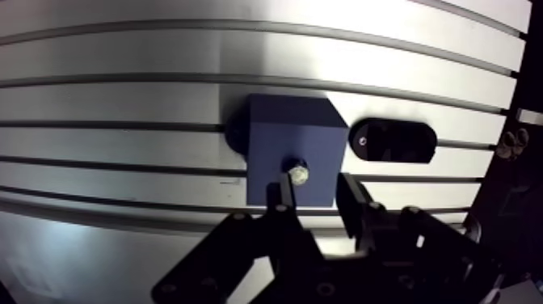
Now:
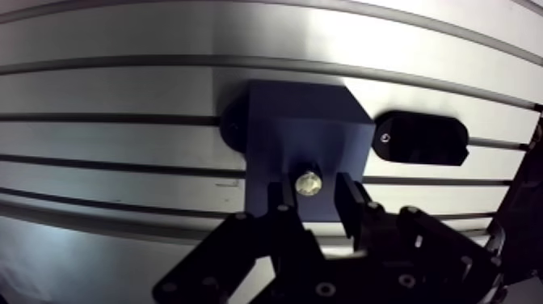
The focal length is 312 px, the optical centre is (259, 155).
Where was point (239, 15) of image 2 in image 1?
[240, 41]
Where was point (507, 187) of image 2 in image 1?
[479, 184]
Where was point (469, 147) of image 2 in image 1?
[438, 148]
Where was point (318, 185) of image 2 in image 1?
[306, 176]
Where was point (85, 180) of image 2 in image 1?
[102, 180]
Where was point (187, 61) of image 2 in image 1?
[197, 77]
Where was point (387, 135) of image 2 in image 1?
[364, 138]
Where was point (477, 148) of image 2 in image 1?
[446, 149]
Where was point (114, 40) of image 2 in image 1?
[134, 58]
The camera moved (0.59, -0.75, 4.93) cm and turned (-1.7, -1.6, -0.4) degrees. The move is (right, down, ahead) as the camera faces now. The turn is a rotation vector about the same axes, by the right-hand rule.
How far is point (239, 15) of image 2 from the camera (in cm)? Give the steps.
Same point in image 1: (240, 41)
Lens distortion: too large to triangulate
Depth ≈ 20.5 cm
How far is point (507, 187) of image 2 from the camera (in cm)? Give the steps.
Same point in image 1: (479, 184)
Lens distortion: too large to triangulate
Depth ≈ 28.8 cm
